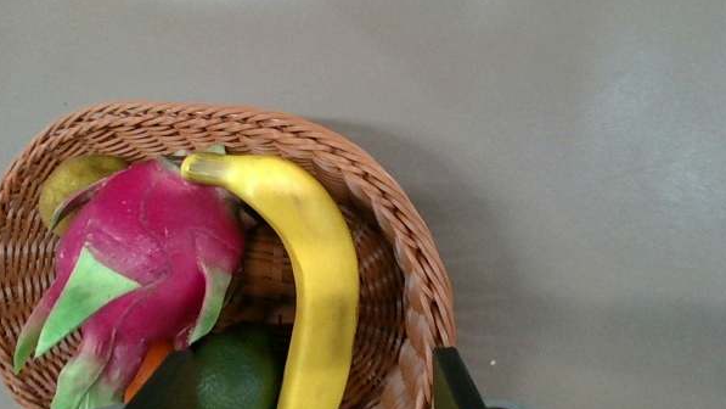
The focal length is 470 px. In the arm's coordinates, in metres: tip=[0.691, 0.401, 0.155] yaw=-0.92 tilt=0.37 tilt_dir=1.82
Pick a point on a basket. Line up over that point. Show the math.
Basket: at (420, 300)
Spot straight below the gripper: (402, 290)
Error right in the picture ≈ 0.021 m
Error up in the picture ≈ 0.006 m, after correcting for the viewing angle (in raw pixels, the point is below the landing spot)
Picture right, in the arm's axes = (cos(yaw), sin(yaw)) = (cos(-0.92), sin(-0.92)) = (0.606, -0.796)
Picture up, in the arm's axes = (-sin(yaw), cos(yaw)) = (0.796, 0.606)
Move = error right · picture right + error up · picture up = 0.021 · (0.606, -0.796) + 0.006 · (0.796, 0.606) = (0.018, -0.013) m
Goal = tip + move = (0.691, 0.401) + (0.018, -0.013) = (0.709, 0.388) m
Length of the move = √(0.018² + (-0.013)²) = 0.022 m
Already lined up (within 0.02 m)? 0.022 ≥ 0.02, so no
